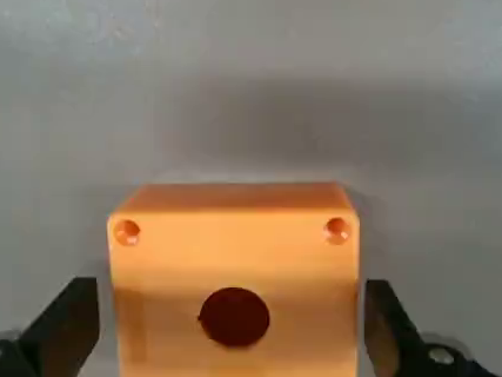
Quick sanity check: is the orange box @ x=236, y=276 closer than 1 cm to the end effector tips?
No
